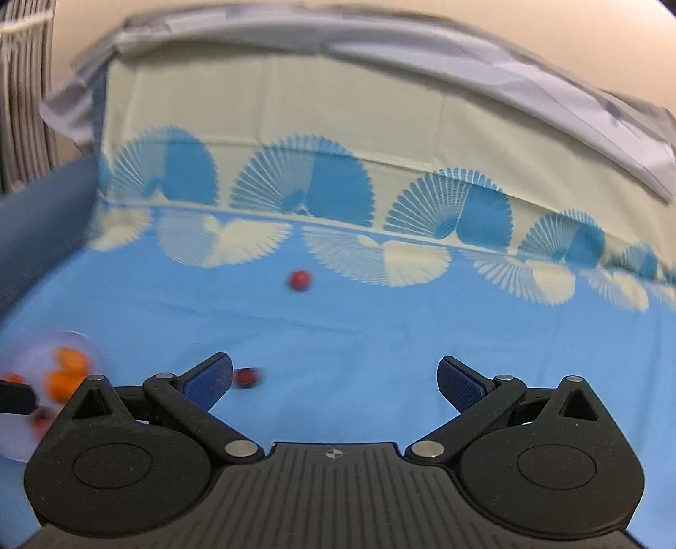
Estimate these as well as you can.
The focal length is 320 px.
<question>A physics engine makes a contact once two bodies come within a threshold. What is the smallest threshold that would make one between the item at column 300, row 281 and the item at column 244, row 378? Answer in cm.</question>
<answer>15.9</answer>
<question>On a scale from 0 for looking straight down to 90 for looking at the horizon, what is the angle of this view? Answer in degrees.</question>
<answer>55</answer>
